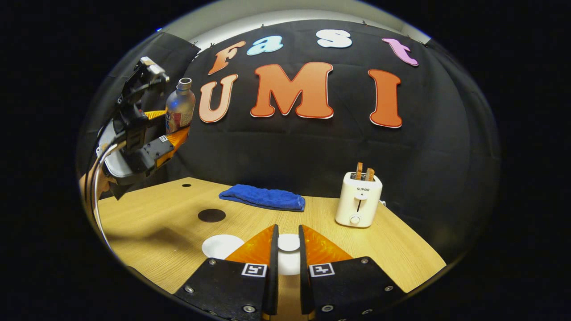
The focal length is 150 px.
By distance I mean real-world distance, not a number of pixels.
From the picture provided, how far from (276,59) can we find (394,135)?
665mm

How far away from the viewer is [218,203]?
49.8 centimetres

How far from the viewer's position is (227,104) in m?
0.63

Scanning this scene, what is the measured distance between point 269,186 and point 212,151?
379mm

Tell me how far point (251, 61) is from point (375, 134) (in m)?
0.73

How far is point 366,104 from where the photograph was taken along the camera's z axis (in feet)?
1.46

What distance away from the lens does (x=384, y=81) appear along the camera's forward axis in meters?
0.39

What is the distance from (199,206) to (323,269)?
0.53 m

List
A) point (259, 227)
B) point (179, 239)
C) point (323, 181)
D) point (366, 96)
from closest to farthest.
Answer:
point (179, 239)
point (259, 227)
point (366, 96)
point (323, 181)

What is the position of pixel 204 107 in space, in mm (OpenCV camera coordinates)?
(-477, -374, 677)

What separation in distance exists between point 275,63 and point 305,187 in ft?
2.27

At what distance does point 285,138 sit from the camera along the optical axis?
0.59 metres

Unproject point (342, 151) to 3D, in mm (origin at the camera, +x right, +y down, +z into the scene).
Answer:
(220, -57, 531)

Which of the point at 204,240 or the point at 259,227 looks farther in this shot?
the point at 259,227

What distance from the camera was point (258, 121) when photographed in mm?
606

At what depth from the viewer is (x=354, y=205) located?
348 millimetres

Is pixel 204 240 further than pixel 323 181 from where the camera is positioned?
No

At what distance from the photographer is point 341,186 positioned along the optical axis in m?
0.57

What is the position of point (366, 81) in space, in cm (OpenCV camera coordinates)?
(31.9, -37.5, 41.8)

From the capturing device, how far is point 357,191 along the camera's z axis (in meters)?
0.34

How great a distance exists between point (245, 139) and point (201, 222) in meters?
0.45

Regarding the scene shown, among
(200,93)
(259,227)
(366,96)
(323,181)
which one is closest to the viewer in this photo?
(259,227)

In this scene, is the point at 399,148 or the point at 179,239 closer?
the point at 179,239
